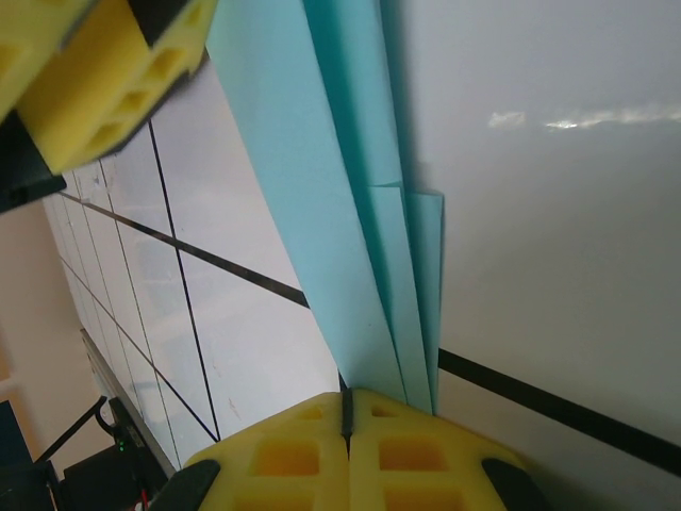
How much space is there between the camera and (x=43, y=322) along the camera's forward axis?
0.604m

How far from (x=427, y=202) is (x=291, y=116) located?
28mm

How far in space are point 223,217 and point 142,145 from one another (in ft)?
0.226

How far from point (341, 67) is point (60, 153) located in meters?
0.068

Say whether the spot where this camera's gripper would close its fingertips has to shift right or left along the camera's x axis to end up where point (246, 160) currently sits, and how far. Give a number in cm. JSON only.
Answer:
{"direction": "left", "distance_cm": 2.6}

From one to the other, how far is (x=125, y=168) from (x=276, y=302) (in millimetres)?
128

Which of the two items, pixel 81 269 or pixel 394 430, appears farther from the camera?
pixel 81 269

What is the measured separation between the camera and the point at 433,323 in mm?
71

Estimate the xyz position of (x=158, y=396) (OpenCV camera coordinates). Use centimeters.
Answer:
(-12.7, 9.5, 29.2)

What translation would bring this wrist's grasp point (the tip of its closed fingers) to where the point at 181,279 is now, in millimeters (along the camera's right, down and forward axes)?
(-68, -26, 81)

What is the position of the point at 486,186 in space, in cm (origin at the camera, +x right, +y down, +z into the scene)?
(2.0, -1.0, 5.7)

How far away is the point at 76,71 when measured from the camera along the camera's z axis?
81 millimetres

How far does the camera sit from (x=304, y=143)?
0.238 ft

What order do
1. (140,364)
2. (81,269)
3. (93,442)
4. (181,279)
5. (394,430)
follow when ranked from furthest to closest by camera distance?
(93,442) → (81,269) → (140,364) → (181,279) → (394,430)

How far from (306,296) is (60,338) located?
2.234 feet

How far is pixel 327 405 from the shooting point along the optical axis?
0.268ft

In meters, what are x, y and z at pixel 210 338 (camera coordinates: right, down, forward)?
(-0.051, 0.031, 0.166)

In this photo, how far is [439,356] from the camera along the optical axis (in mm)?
73

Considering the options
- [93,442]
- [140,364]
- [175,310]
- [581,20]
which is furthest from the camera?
[93,442]

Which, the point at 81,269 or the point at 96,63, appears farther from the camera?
the point at 81,269

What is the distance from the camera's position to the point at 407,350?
0.076 m

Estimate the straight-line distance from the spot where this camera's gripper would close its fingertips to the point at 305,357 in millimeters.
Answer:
22

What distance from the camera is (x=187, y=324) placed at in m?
0.186

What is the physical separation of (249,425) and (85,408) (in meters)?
0.661

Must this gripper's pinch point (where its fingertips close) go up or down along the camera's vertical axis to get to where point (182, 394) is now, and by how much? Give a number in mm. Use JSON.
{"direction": "down", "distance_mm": 39}

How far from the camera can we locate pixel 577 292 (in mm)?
52

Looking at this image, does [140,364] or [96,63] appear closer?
[96,63]
